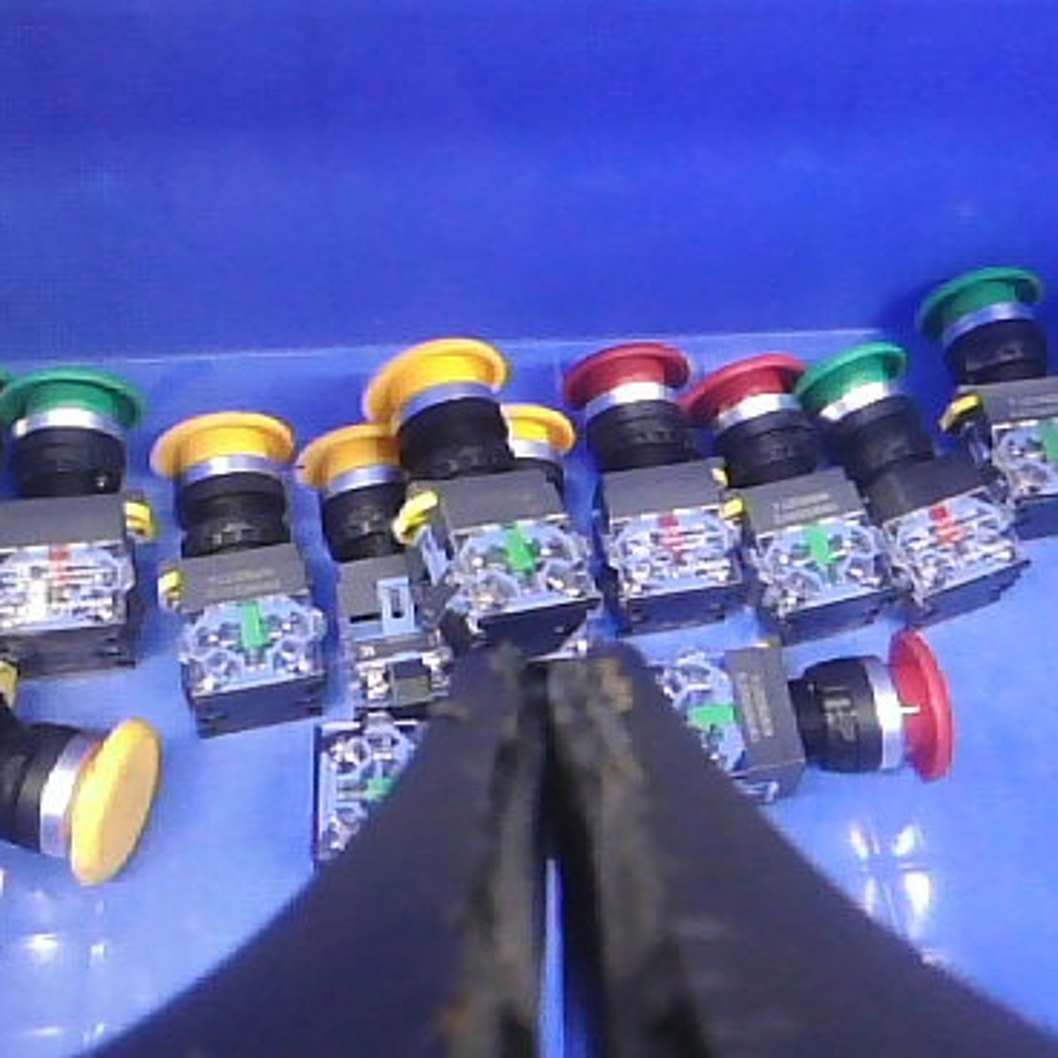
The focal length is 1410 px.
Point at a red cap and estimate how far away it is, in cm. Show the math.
Position in the image: (774, 372)
Opposite edges: (684, 406), (800, 362)
Span in the image = √((800 − 684)² + (406 − 362)²) = 124 px
Physical span ≈ 3.5 cm
Distance from the camera = focal length × physical span / span in the image = 1410 × 3.5 / 124 = 39.8 cm
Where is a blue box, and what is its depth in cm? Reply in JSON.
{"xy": [211, 142], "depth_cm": 35.2}
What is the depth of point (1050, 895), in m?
0.355
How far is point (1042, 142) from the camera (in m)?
0.388
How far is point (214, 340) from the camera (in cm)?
41.7
